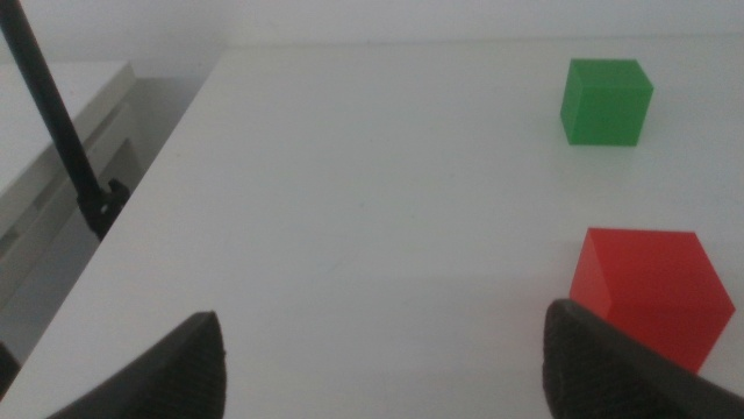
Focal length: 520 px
EE-frame delta to the green cube at (x=605, y=100) = Right: 0.168 m / up: 0.001 m / forward: 0.289 m.
sensor-to-red cube at (x=651, y=295) distance = 0.222 m.
the dark rod side relative to gripper (left/right) = Left.
lateral correction for the red cube at (x=651, y=295) = Right: 0.113 m.
